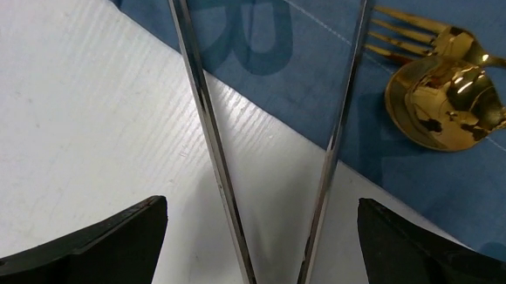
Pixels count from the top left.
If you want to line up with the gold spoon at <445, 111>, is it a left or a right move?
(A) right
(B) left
A
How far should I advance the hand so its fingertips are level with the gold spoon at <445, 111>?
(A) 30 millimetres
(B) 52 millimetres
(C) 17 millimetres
A
